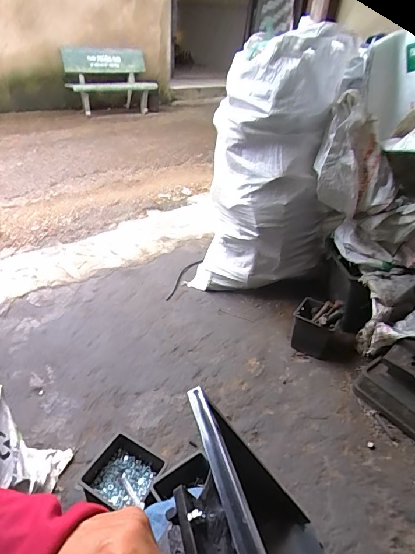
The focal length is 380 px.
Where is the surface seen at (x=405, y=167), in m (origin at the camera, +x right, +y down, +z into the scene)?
(0.582, -0.321, 1.111)

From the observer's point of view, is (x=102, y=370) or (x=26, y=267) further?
(x=26, y=267)

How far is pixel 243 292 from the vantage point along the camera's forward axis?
145.3 cm

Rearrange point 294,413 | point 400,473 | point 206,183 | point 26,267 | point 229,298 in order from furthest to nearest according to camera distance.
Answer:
point 206,183
point 26,267
point 229,298
point 294,413
point 400,473

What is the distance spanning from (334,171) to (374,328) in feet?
1.573

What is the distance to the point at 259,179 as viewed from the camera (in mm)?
1214

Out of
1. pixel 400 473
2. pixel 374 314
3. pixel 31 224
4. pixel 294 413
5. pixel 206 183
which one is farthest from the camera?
pixel 206 183

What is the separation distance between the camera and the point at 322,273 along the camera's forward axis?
1437 millimetres

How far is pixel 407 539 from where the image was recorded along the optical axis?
0.793m

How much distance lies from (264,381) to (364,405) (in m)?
0.285

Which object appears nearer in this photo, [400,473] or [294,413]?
[400,473]

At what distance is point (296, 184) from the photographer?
46.59 inches

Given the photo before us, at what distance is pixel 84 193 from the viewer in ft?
8.891

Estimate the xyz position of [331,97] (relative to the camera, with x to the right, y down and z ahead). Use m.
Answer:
(0.375, -0.540, 1.140)

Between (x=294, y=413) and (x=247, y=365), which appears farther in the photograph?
(x=247, y=365)

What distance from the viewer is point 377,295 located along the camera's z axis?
3.755 ft

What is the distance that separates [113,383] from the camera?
3.482 feet

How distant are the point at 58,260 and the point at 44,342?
592 millimetres

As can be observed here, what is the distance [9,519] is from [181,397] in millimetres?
801

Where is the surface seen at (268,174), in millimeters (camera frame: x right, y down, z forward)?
(194, -324, 1194)

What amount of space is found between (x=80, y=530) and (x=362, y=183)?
3.615 ft

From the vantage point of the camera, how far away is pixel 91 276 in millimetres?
1522

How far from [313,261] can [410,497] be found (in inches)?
31.80
